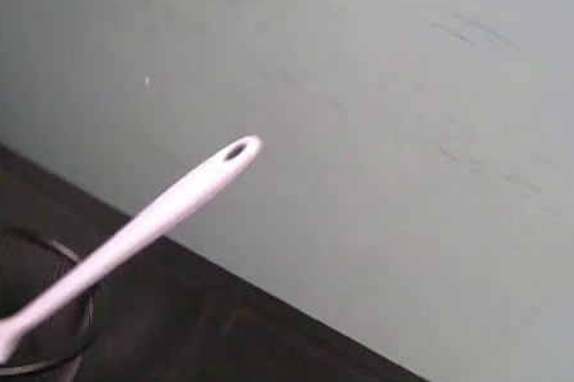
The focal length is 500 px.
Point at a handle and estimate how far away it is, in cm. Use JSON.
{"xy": [206, 180], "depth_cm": 20.1}
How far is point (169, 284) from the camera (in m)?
0.406
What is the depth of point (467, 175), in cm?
66.4
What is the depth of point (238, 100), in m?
0.720
